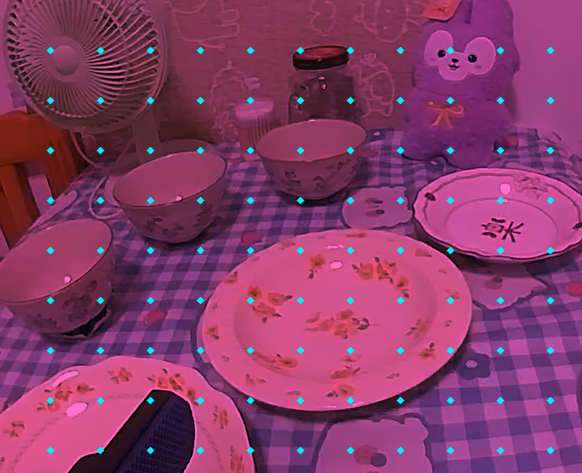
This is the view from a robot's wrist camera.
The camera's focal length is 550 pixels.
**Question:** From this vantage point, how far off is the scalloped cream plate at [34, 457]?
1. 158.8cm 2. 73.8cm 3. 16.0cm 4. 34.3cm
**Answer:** 4

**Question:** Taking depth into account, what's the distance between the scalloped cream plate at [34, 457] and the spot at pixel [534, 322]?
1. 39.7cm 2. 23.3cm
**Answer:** 1

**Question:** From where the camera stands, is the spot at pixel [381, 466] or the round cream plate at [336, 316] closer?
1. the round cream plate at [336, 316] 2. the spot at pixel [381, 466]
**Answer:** 2

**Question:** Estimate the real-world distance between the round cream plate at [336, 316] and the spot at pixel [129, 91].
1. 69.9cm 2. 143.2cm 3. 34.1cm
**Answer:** 3

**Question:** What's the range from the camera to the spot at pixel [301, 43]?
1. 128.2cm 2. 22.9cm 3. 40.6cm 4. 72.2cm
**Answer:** 4

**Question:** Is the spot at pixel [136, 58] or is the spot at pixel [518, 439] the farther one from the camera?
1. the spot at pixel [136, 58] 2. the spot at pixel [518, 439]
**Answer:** 1

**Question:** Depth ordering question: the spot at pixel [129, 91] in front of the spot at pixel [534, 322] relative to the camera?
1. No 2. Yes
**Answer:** 1

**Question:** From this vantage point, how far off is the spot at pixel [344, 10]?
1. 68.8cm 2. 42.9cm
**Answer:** 1

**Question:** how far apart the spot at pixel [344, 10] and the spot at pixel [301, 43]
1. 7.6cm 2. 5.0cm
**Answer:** 1

